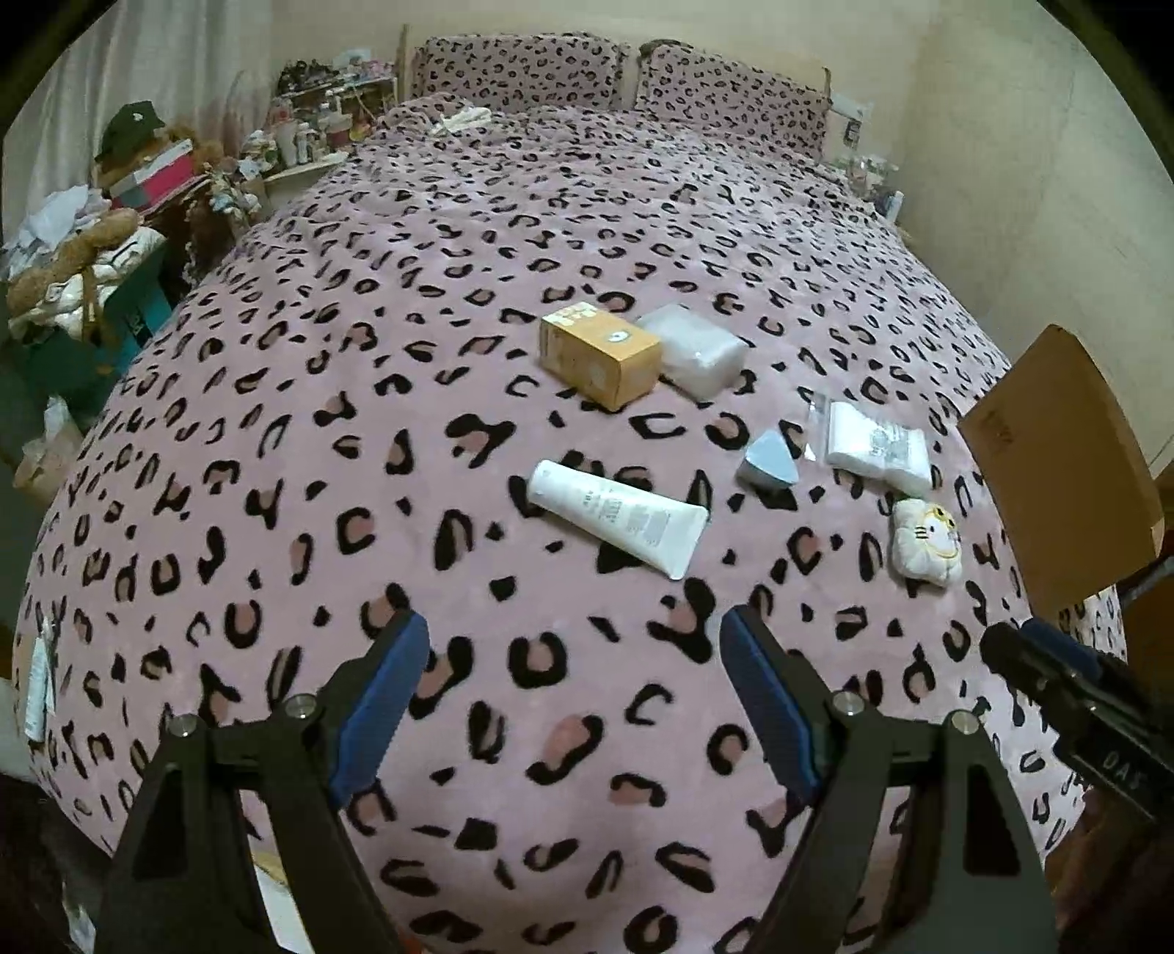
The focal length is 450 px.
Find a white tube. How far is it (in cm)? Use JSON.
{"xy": [617, 516], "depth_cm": 25.9}
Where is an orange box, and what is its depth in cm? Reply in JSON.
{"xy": [599, 358], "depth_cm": 29.9}
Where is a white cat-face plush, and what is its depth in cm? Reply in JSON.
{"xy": [927, 540], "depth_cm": 25.2}
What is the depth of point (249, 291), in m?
0.41
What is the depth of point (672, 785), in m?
0.20
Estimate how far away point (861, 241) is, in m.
0.67
